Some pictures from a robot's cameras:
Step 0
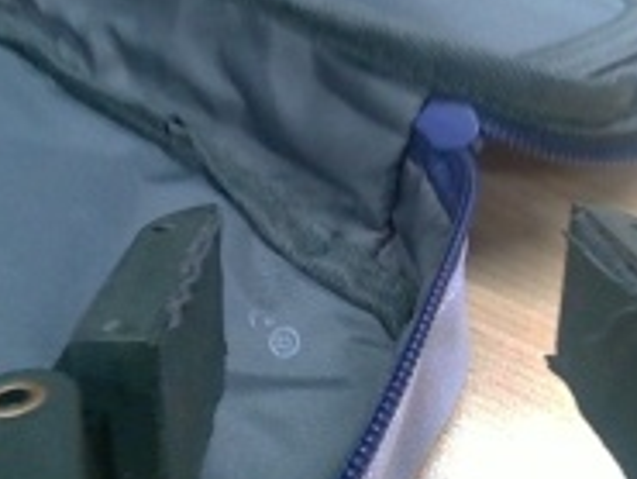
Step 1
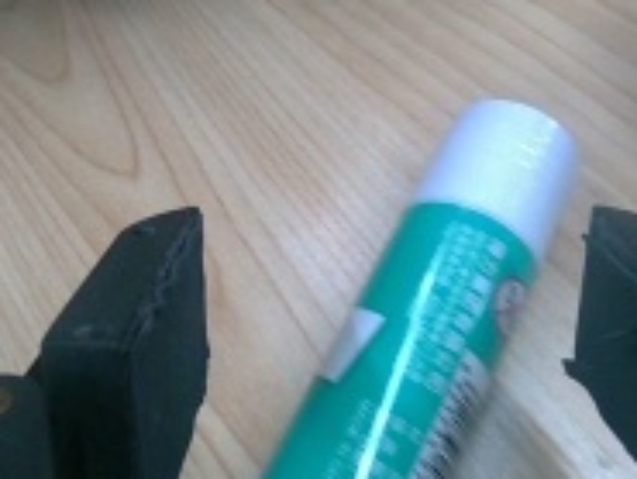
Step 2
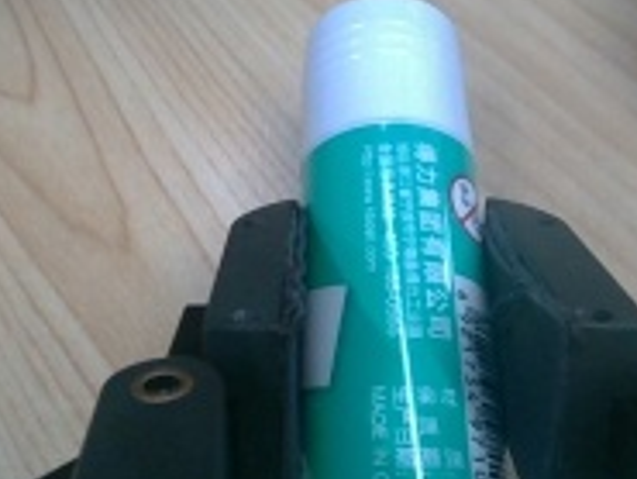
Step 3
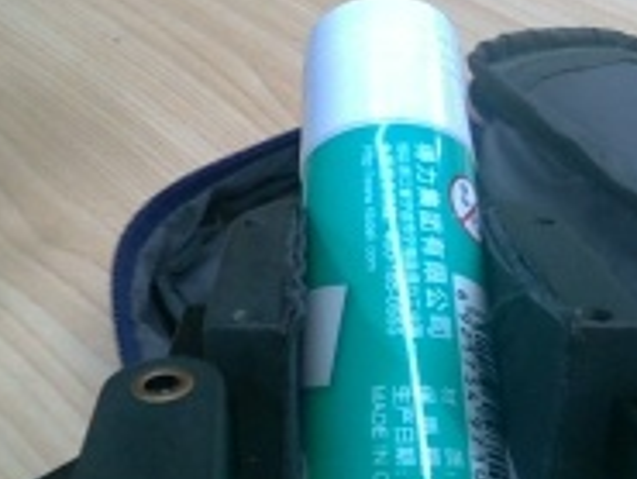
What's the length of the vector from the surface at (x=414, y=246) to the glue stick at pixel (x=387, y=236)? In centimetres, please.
0.4cm

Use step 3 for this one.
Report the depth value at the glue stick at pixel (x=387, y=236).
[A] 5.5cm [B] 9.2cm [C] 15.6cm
B

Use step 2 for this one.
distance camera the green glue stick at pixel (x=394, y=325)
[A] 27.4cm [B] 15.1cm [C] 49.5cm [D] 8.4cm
D

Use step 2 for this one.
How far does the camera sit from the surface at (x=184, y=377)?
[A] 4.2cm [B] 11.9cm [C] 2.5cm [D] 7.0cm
D

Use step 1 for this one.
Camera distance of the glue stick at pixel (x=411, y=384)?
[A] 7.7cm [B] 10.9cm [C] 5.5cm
B

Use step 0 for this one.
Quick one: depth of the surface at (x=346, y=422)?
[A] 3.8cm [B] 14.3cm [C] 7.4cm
B

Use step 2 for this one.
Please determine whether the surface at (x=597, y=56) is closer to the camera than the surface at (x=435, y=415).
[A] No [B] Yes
A

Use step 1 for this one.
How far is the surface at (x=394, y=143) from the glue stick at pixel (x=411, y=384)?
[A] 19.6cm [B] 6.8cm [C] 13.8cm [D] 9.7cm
B

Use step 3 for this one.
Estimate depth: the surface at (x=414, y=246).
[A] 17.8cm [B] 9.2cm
B

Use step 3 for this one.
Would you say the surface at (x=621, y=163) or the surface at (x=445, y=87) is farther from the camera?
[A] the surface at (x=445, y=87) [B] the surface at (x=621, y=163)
B

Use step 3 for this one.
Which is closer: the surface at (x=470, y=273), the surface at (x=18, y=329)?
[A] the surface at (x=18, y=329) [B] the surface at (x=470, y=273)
B

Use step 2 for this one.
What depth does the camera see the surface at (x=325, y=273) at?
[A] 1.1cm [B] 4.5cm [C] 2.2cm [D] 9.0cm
D

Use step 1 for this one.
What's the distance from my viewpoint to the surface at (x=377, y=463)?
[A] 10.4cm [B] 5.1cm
A

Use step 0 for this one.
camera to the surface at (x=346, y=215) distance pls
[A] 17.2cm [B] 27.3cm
A

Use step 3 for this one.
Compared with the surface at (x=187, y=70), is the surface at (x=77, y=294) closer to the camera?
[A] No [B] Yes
B

